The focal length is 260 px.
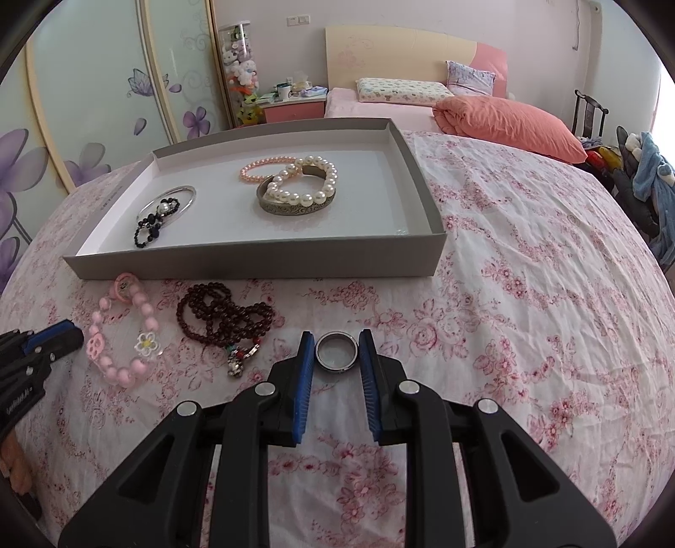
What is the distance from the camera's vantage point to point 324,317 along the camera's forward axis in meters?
0.14

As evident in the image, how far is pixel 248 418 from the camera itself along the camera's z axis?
6.3cm

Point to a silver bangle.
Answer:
[186,198]

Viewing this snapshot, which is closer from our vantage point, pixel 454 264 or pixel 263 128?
pixel 454 264

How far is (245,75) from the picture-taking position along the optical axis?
1448mm

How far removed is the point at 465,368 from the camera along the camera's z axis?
0.12m

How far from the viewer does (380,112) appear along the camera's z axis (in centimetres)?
123.4

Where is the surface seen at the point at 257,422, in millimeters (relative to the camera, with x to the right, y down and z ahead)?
(-22, 42, 62)

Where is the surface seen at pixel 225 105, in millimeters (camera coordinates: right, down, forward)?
(-952, -1432, 1728)

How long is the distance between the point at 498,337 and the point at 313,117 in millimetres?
1899

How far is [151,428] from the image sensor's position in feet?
0.32

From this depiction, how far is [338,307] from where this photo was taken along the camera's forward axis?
5.67 inches

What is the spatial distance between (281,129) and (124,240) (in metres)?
0.22

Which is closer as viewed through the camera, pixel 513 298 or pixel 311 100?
pixel 513 298

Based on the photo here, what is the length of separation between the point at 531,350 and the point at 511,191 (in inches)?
7.04

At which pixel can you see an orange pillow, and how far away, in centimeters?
(506, 122), 75.4 centimeters

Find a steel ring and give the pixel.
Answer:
(338,367)

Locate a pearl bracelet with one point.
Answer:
(308,179)

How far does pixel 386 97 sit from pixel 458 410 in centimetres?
173.7

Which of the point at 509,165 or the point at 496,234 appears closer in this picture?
the point at 496,234

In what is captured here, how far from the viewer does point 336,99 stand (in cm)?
143.6

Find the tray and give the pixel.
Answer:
(253, 257)

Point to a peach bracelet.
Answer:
[257,169]
